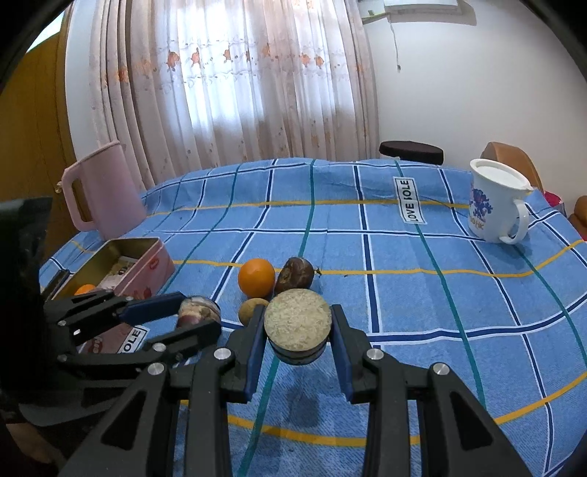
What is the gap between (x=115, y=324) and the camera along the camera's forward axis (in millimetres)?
121

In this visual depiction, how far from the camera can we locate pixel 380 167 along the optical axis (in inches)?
13.60

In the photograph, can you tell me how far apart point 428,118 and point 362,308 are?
2.433 m

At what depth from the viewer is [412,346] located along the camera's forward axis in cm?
14.2

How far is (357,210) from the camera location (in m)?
0.328

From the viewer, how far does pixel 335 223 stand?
0.307m

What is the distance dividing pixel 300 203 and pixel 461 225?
262 millimetres

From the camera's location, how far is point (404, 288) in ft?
0.629

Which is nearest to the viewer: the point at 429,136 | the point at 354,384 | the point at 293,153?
the point at 354,384

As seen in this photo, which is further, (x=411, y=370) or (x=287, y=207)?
(x=287, y=207)

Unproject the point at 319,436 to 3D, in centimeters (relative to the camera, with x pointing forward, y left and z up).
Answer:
(10.3, -1.4, -11.3)

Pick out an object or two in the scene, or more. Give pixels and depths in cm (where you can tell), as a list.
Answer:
- tin [146,264]: 21.9 cm
- blue checked tablecloth [403,293]: 18.8 cm
- pink jug [102,191]
- white mug [495,209]

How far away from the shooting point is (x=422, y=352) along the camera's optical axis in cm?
13.6

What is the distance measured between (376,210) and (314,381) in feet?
0.865

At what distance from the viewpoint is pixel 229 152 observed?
1201 millimetres

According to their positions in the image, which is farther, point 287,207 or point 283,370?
point 287,207

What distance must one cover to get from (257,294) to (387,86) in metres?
2.571

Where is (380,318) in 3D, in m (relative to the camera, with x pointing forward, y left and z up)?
(0.170, -0.070, -0.054)
